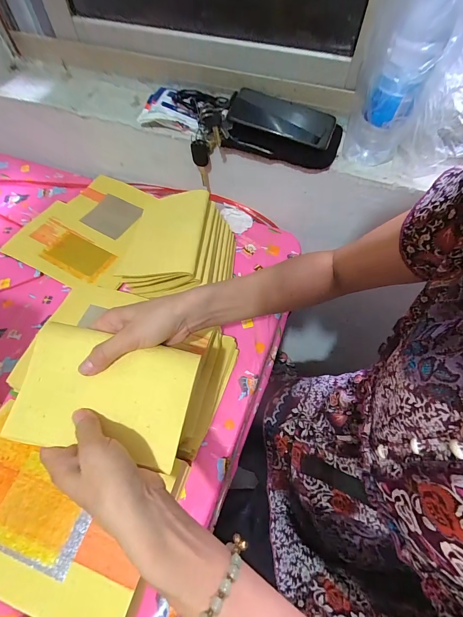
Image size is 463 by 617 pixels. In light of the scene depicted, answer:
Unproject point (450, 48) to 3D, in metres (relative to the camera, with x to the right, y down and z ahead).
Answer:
(0.236, -0.281, 0.320)

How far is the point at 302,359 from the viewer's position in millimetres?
1023

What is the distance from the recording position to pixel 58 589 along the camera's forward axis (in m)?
0.284

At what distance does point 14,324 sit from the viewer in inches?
19.27

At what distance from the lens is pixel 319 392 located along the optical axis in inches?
21.00

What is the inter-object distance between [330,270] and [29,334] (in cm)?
47.4

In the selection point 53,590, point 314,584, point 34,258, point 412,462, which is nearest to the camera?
point 412,462

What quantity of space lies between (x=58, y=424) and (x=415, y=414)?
0.319 meters

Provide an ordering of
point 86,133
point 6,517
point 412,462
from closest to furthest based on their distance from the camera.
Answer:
point 412,462
point 6,517
point 86,133

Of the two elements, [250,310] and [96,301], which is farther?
[96,301]

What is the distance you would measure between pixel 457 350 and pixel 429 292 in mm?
85

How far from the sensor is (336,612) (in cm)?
39.4

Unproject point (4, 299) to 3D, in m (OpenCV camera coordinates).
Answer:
(-0.393, -0.015, 0.514)

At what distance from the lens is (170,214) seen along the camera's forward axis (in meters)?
0.508

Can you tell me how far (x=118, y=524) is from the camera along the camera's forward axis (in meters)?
0.207

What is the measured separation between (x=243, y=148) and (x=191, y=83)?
18.8cm

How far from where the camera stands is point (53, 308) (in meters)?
0.509

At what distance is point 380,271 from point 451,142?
10.59 inches

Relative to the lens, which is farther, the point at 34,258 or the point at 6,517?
the point at 34,258

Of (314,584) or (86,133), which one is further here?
(86,133)

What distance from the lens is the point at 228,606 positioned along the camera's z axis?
20.1cm

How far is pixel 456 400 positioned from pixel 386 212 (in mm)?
369

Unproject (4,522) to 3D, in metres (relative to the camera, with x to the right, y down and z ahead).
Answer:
(-0.239, 0.226, 0.313)
